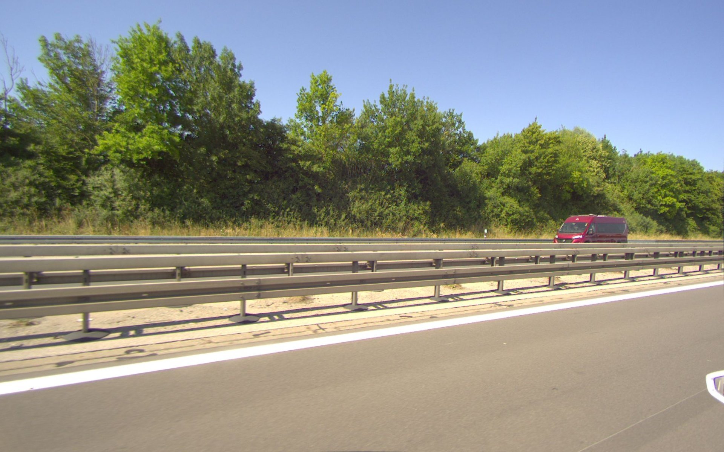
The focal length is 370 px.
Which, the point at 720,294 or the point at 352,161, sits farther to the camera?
the point at 352,161

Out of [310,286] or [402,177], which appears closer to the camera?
[310,286]

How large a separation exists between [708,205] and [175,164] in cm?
8559

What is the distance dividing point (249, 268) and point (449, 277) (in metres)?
4.05

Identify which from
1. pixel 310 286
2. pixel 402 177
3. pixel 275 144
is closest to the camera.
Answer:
pixel 310 286

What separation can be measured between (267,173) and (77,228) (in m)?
11.7

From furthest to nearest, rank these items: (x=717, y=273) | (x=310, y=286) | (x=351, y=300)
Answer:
(x=717, y=273) > (x=351, y=300) > (x=310, y=286)

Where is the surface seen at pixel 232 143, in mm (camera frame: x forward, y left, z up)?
(24544, 8712, 5440)

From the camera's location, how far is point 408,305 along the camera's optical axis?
22.9 feet

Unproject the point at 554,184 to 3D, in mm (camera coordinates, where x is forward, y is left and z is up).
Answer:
(42457, -21642, 4900)

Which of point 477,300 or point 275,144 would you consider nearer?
point 477,300

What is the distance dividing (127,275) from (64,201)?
57.0 ft

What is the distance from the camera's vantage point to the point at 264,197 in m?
24.5

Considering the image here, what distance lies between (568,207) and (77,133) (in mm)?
45611

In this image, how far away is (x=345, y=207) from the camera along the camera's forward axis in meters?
26.5

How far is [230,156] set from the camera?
75.9 feet

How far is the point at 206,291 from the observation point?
5225 mm

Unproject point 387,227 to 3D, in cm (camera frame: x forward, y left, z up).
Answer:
(2826, -170, 7)

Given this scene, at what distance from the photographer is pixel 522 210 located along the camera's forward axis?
3634 cm

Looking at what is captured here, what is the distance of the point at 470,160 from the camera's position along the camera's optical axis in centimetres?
3693

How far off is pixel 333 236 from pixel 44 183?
15.0 metres

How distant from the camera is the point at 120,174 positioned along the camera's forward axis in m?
21.0

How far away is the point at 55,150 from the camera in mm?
19483
